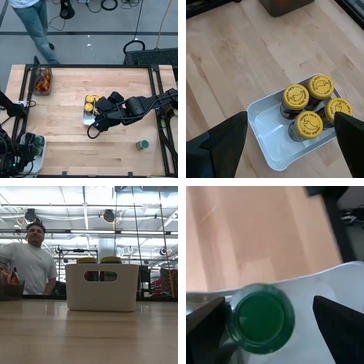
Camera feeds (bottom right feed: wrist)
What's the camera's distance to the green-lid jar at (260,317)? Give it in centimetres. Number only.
9.6
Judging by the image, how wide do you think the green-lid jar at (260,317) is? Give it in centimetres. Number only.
4.2
